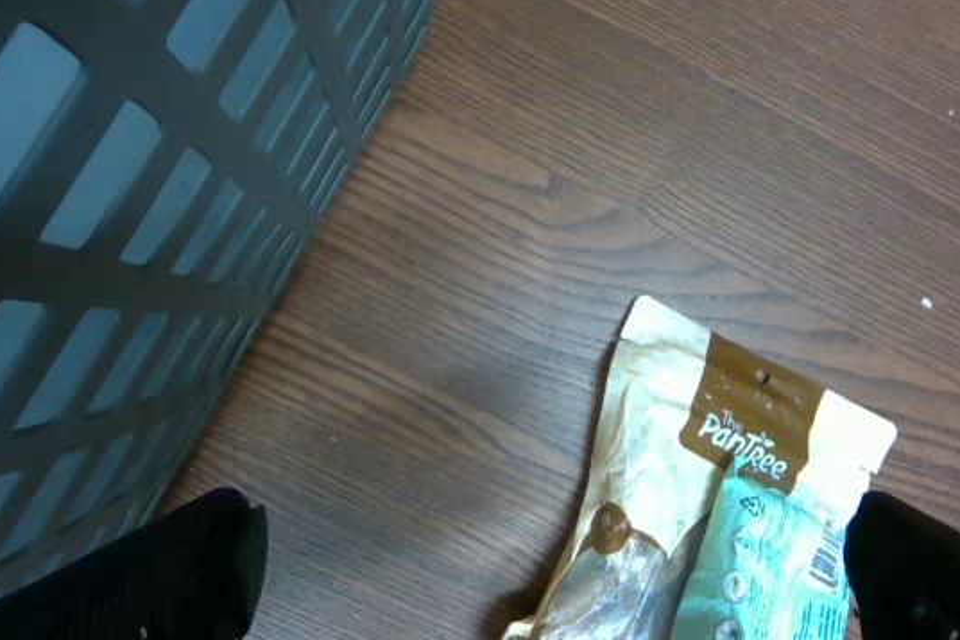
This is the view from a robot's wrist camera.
<question>remaining fingertip advance to the grey basket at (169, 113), in meters? Just the number.</question>
<answer>0.048</answer>
<question>Left or right of the gripper: the grey basket?</question>
<answer>left</answer>
<question>how far up or down should you move the gripper, in its own frame, to line up on the grey basket, in meters? Just the number. Count up as positive.</question>
<answer>0.059</answer>
